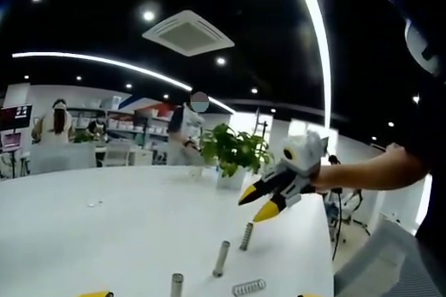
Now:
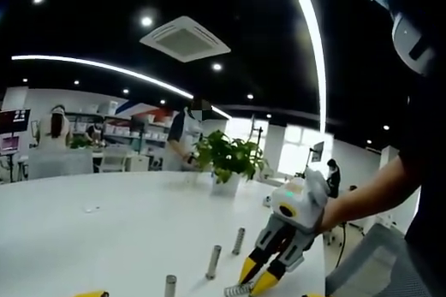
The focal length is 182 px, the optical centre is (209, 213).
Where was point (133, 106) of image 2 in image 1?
[137, 101]
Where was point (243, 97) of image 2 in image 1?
[247, 91]
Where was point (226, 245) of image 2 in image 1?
[234, 240]
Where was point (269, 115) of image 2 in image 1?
[273, 110]
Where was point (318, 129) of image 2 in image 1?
[322, 125]
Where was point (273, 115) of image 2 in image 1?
[277, 110]
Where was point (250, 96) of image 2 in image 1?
[254, 90]
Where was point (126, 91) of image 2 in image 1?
[129, 86]
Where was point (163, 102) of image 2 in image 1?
[166, 96]
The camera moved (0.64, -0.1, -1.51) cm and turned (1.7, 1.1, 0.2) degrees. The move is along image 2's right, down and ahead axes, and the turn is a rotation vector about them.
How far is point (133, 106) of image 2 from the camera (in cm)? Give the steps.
Same point in image 1: (137, 101)
Lens distortion: too large to triangulate
Depth ≈ 432.3 cm
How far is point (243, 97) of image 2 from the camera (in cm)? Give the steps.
Same point in image 1: (247, 91)
Lens distortion: too large to triangulate
Depth ≈ 409.1 cm
